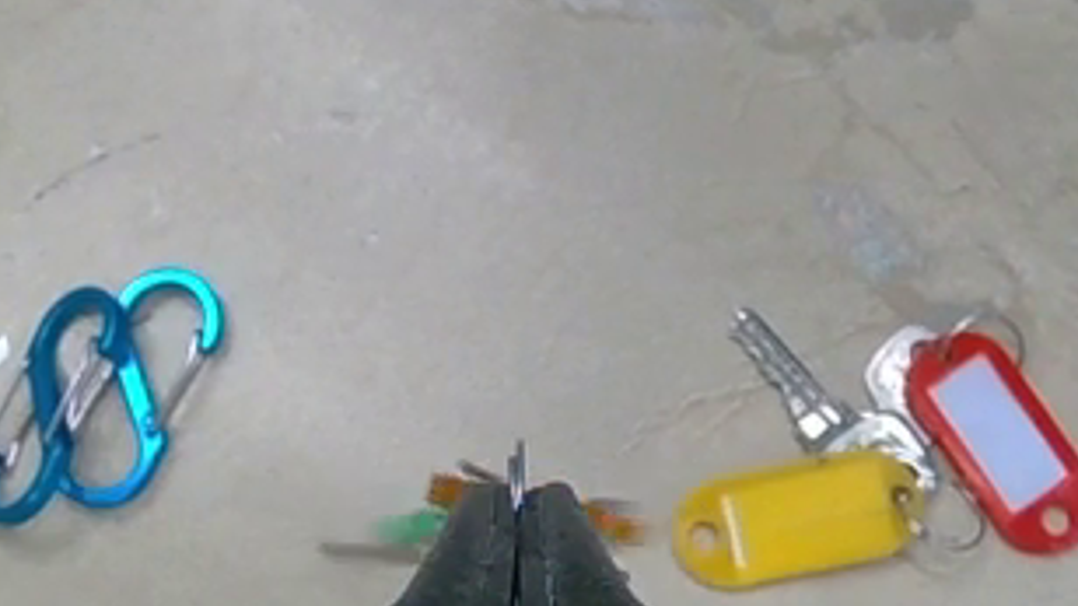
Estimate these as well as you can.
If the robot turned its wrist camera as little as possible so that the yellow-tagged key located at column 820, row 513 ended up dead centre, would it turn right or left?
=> Right.
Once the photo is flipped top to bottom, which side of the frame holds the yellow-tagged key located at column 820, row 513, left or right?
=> Right.
